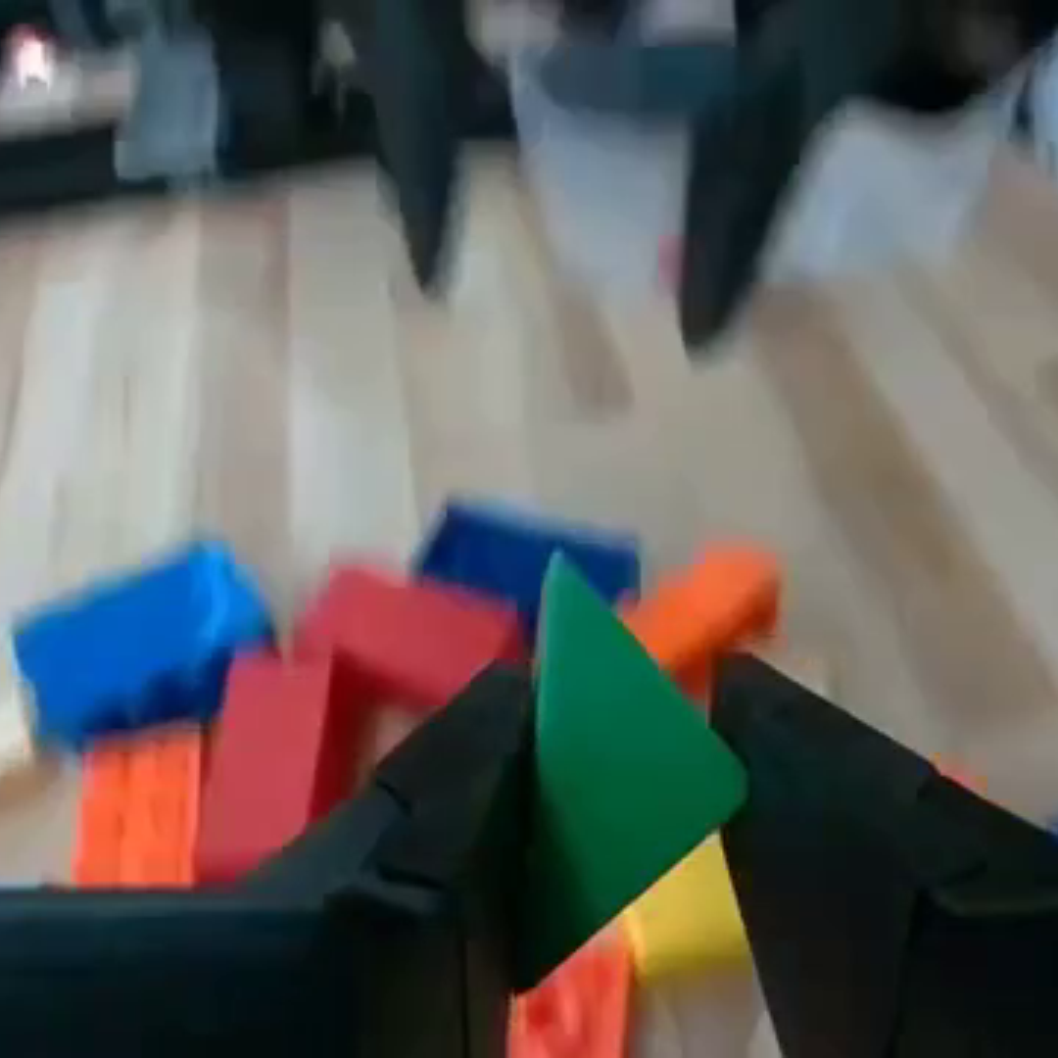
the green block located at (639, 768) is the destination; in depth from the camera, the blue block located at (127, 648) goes closer
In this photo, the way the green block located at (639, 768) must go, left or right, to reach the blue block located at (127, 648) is left.
